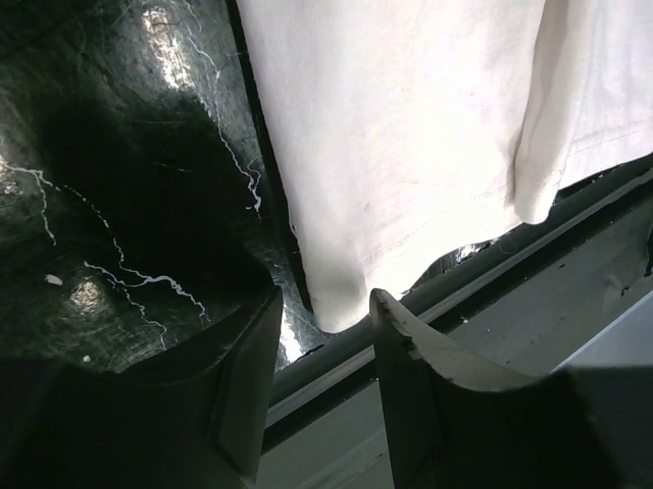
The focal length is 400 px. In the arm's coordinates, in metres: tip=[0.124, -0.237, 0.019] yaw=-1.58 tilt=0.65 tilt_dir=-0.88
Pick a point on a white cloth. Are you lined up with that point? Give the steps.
White cloth: at (432, 122)
Where the gripper would land, going straight down: (321, 298)
Error right in the image ~ 0.047 m
Error up in the image ~ 0.060 m
Image right, in the arm's axes = (cos(yaw), sin(yaw)) = (cos(-1.58), sin(-1.58)) = (-0.009, -1.000)
Image up, in the arm's axes = (-sin(yaw), cos(yaw)) = (1.000, -0.009)
Move = error right * image right + error up * image up = 0.047 * (-0.009, -1.000) + 0.060 * (1.000, -0.009) = (0.060, -0.048) m
Goal = tip + move = (0.124, -0.237) + (0.060, -0.048) = (0.184, -0.285) m
Length of the move = sqrt(0.060**2 + (-0.048)**2) = 0.077 m
Lined up (within 0.02 m)? 0.077 >= 0.02, so no
